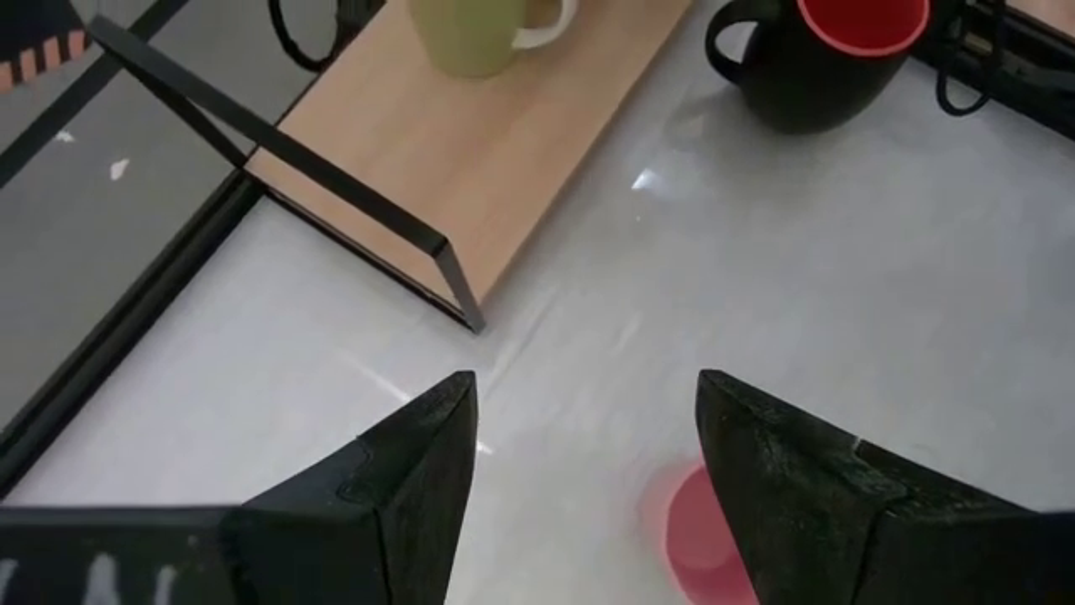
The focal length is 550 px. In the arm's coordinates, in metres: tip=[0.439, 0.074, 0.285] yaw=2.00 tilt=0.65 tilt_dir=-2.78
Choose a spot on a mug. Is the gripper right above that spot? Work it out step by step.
Mug: at (830, 44)
Where the gripper would land: (537, 455)
Offset right in the picture ≈ 0.183 m
Offset up in the picture ≈ 0.247 m
Picture right, in the arm's axes = (cos(yaw), sin(yaw)) = (cos(2.00), sin(2.00)) = (-0.416, 0.909)
Picture up, in the arm's axes = (-sin(yaw), cos(yaw)) = (-0.909, -0.416)
Move = offset right × picture right + offset up × picture up = 0.183 × (-0.416, 0.909) + 0.247 × (-0.909, -0.416) = (-0.301, 0.064) m
New position = tip + move = (0.439, 0.074) + (-0.301, 0.064) = (0.138, 0.138) m
Length of the move = √((-0.301)² + 0.064²) = 0.308 m
Lined up (within 0.02 m)? 0.308 ≥ 0.02, so no
